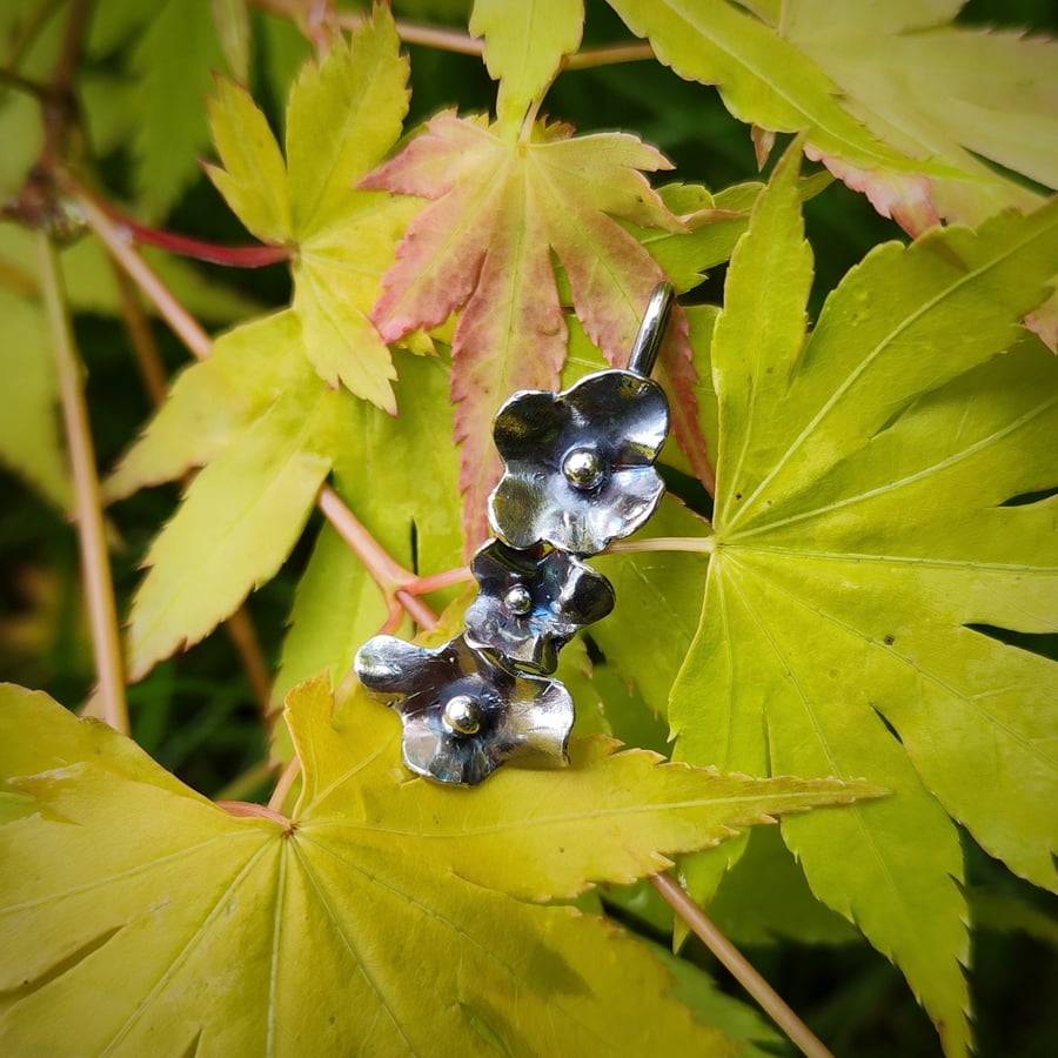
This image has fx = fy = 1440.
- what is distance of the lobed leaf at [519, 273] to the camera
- Looking through the camera, the lobed leaf at [519, 273] is about 123 mm away.
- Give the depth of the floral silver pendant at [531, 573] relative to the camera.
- Along the camera's viewing axis, the floral silver pendant at [531, 573] is 117 mm out.
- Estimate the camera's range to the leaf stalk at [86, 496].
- The estimated depth of the leaf stalk at [86, 496] from the camera is 143 mm.
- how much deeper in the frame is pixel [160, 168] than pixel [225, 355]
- Measured from the camera, pixel [160, 168] sits behind pixel [225, 355] by 51 mm.
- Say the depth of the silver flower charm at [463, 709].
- In this image, the depth of the silver flower charm at [463, 709] is roughly 117 mm.
